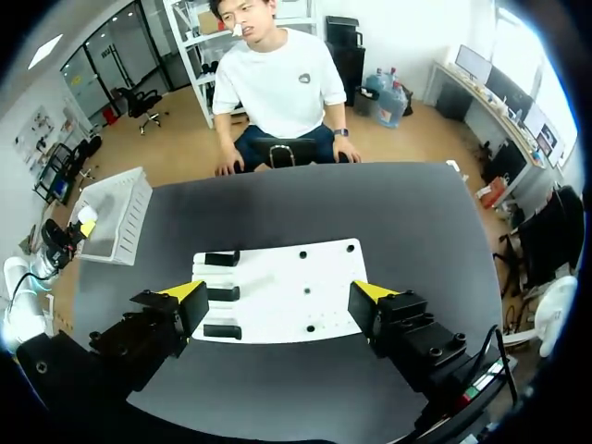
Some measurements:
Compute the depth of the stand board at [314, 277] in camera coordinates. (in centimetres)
About 29.8 centimetres

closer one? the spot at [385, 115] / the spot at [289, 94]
The spot at [289, 94]

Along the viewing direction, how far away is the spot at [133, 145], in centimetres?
About 197.0 centimetres

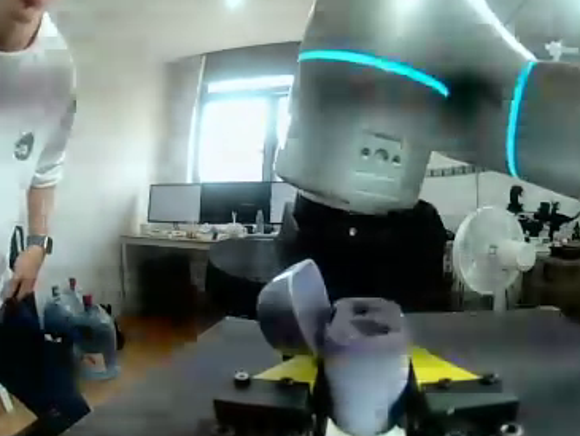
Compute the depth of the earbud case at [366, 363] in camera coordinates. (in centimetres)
About 8.6 centimetres

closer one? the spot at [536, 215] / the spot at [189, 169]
The spot at [536, 215]

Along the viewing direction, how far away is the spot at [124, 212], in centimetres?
About 273.1 centimetres

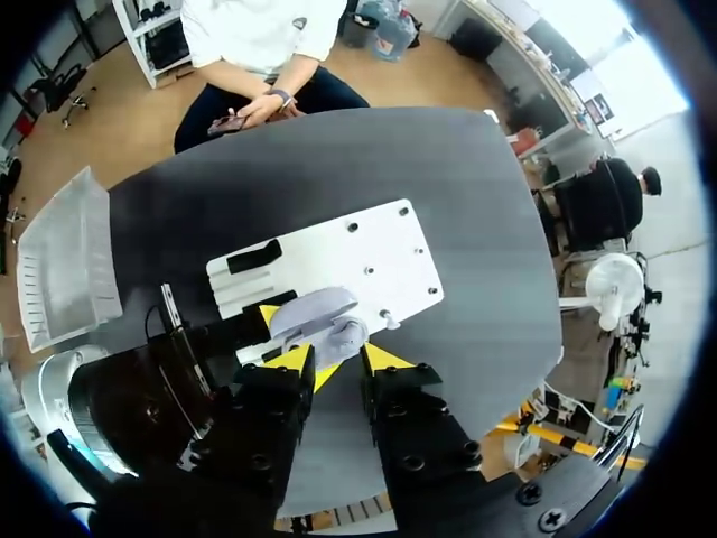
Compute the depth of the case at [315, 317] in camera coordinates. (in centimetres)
About 11.2 centimetres

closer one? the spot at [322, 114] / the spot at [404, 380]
The spot at [404, 380]

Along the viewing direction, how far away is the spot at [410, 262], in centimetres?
About 32.5 centimetres

